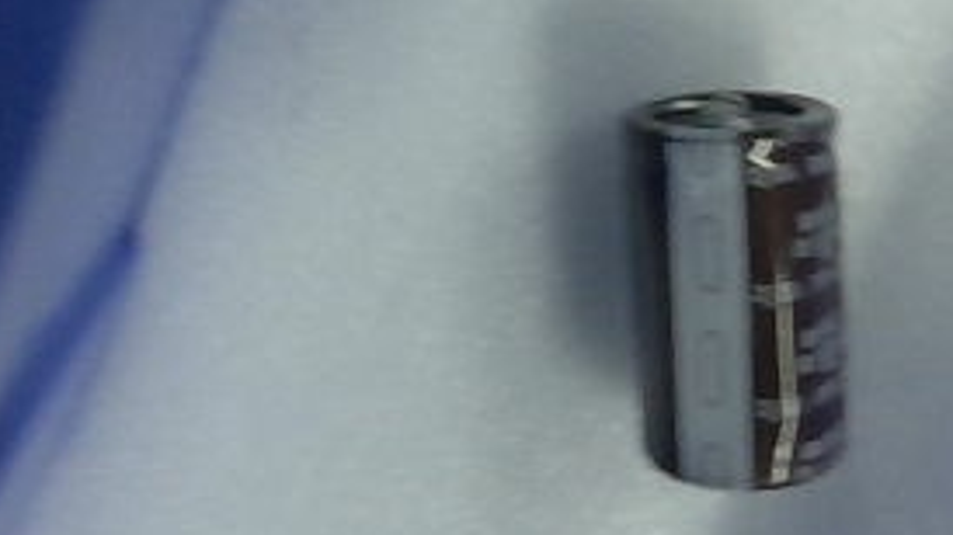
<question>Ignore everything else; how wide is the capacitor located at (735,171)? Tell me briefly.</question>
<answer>30 millimetres wide.</answer>
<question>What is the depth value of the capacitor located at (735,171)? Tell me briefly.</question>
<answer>The depth is 231 millimetres.</answer>
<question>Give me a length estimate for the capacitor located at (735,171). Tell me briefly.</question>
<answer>Best guess, 60 millimetres.</answer>
